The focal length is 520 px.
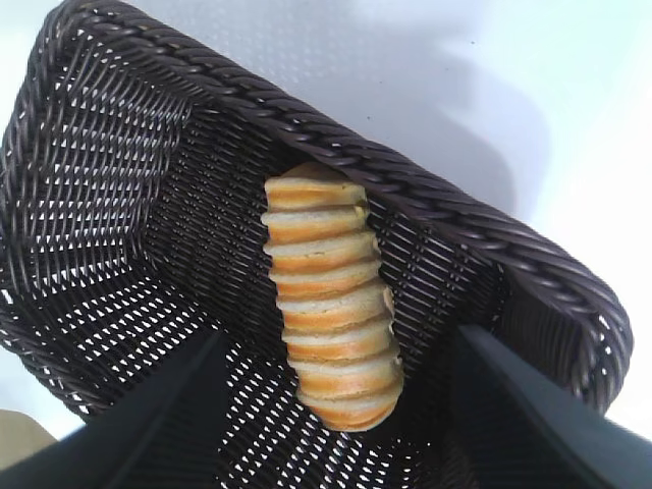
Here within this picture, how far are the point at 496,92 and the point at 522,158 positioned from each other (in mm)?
40

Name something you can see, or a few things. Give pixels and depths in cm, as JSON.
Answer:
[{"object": "long bread", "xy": [326, 317], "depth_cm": 26.3}, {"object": "basket", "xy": [448, 223], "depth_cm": 19.6}]

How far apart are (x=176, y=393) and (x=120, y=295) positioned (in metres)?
0.270

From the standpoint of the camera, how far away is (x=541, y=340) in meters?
0.220

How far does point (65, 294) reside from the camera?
317 millimetres

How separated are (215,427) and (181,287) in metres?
0.251

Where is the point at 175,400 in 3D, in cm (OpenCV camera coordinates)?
(-2.6, 2.8, 8.8)

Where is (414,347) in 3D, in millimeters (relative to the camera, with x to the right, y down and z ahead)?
(50, 68, 310)

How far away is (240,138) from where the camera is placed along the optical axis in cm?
33.4

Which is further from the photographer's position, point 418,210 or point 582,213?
point 582,213

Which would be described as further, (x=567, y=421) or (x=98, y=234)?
(x=98, y=234)

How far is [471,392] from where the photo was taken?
4.30 inches

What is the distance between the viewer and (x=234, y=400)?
0.991 feet

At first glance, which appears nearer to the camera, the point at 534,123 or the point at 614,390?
the point at 614,390

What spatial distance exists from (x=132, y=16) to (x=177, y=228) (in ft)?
0.474

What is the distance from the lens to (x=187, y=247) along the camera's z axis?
348 millimetres

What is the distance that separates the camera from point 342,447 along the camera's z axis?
0.301m

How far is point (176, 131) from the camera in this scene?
0.342 meters
